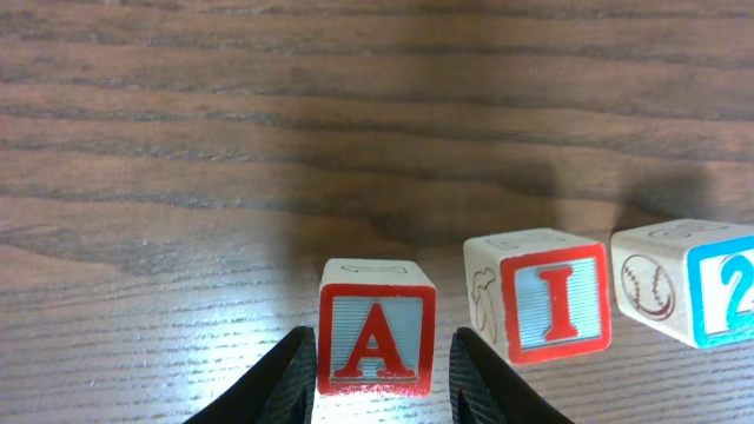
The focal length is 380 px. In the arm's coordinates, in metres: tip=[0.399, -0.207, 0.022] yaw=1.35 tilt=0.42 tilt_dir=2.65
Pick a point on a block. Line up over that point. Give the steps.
Block: at (378, 293)
Where the gripper would land: (376, 347)
Offset right in the picture: about 0.001 m
Offset up in the picture: about 0.015 m
Picture right, in the arm's axes = (cos(yaw), sin(yaw)) = (cos(1.35), sin(1.35)) = (0.219, 0.976)
Picture up, in the arm's axes = (-sin(yaw), cos(yaw)) = (-0.976, 0.219)
Move = offset right * picture right + offset up * picture up = 0.001 * (0.219, 0.976) + 0.015 * (-0.976, 0.219) = (-0.014, 0.004) m
Target = tip + move = (0.399, -0.207) + (-0.014, 0.004) = (0.385, -0.203) m
Distance to move = sqrt((-0.014)^2 + 0.004^2) = 0.015 m
Lined up before moving (within 0.02 m)? 0.015 < 0.02, so yes
